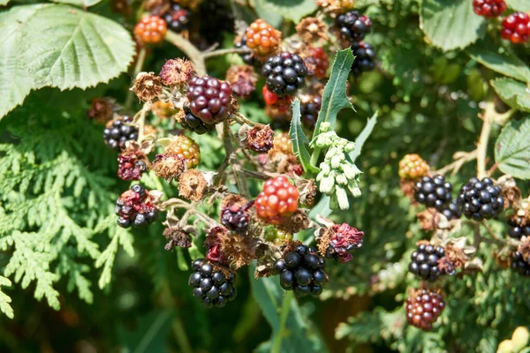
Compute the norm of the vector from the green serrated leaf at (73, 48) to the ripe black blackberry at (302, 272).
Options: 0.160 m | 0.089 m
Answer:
0.160 m
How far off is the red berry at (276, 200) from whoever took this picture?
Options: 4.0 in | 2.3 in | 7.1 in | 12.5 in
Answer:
12.5 in
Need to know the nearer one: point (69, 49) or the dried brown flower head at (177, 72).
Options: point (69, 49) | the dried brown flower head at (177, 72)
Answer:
the dried brown flower head at (177, 72)
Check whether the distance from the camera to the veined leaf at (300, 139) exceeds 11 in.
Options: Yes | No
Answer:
Yes
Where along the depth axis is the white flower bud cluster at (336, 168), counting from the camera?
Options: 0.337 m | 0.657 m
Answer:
0.337 m
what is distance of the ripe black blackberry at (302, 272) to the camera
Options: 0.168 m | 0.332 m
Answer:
0.332 m
